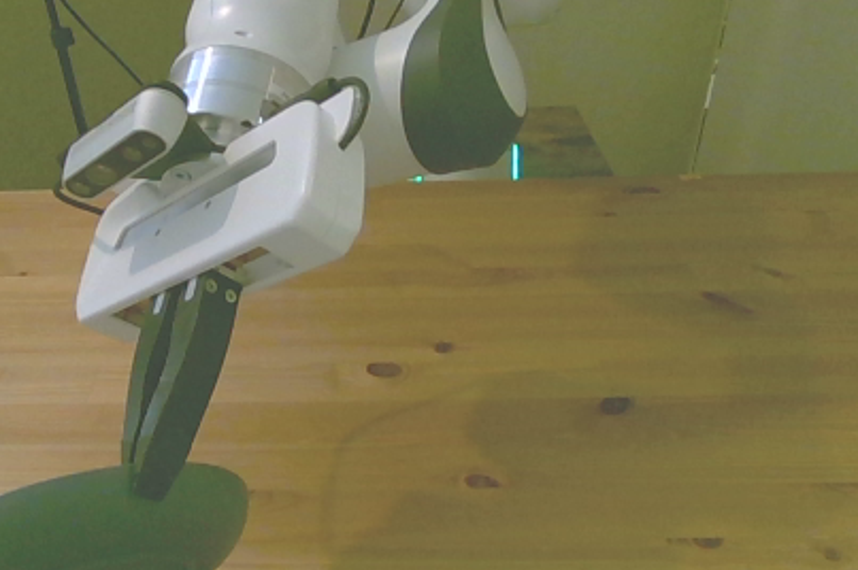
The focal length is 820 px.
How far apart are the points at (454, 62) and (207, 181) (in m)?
0.163
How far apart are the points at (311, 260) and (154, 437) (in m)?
0.103
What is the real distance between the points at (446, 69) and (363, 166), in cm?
13.2
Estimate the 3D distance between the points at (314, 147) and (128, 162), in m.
0.155
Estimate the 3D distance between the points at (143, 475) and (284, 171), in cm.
14.5
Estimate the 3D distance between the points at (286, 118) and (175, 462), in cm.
16.3
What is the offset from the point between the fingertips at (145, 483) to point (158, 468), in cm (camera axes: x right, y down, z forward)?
0.7, -0.8, -0.4
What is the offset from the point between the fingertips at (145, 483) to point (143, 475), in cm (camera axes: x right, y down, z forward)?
0.1, -0.6, -0.9
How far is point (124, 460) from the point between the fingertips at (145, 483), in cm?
1.4
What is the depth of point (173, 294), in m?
0.400
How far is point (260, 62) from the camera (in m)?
0.426
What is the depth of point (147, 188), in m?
0.448
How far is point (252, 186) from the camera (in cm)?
37.4
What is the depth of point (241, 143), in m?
0.402
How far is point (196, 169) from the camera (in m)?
0.416
